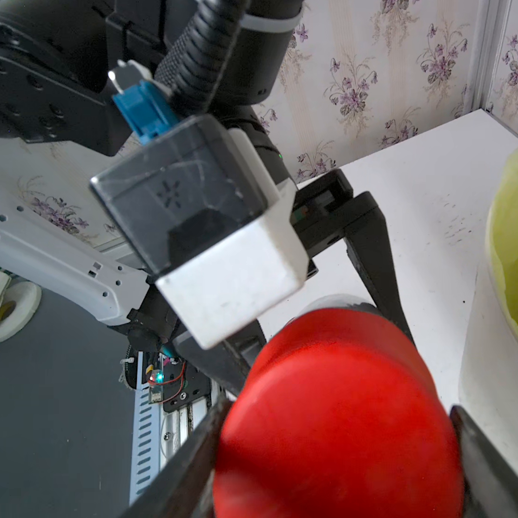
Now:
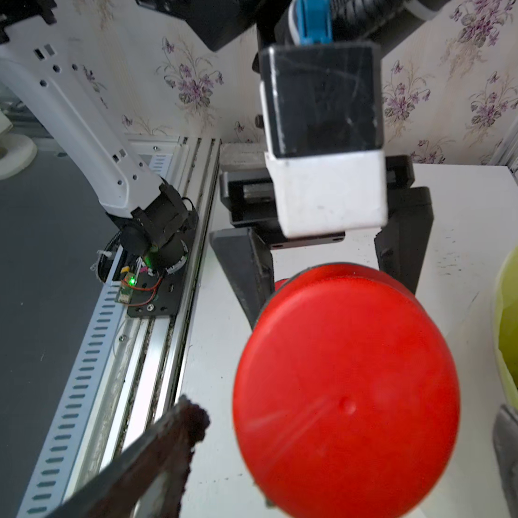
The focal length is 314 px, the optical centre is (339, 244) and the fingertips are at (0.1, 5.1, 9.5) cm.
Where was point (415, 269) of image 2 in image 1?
[390, 280]
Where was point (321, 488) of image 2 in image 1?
out of view
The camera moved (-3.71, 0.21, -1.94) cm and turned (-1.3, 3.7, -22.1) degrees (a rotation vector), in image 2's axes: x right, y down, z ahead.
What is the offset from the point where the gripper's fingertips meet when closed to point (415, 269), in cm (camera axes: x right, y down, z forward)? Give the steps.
In image 1: (390, 280)
Lens distortion: small
With the camera's turn undone = (390, 280) rotated by (1.3, -3.7, 22.1) degrees = (354, 285)
Shift in x = 354 - 415 = -61 px
Pixels from centre = 354 - 339 = 15 px
Depth = (focal length · move right - pixels from centre · move ahead) / shift = (314 · (-3.71) - 15 · (-1.94)) / (-61) = (-1164.94 - (-29.1)) / (-61) = -1135.84 / (-61) = 18.6 cm
Right of the camera = (x - centre x) · depth / focal length = (415 - 339) · 18.6 / 314 = 4.5 cm
Down from the camera = (y - centre y) · depth / focal length = (269 - 244) · 18.6 / 314 = 1.5 cm
Offset = (right, down, depth) - fingertips = (4.5, 1.5, 18.6) - (0.1, 5.1, 9.5) = (4.4, -3.6, 9.1) cm
Between the fingers? no
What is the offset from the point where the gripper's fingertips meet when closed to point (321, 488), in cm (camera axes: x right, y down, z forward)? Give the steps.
In image 1: out of view, so can't triangulate
Depth ≈ 8.2 cm
Right of the camera ≈ -0.5 cm
Down from the camera ≈ 6.0 cm
Offset = (right, down, depth) - fingertips = (-0.5, 6.0, 8.2) - (0.1, 5.1, 9.5) = (-0.6, 0.9, -1.3) cm
Between the fingers? yes
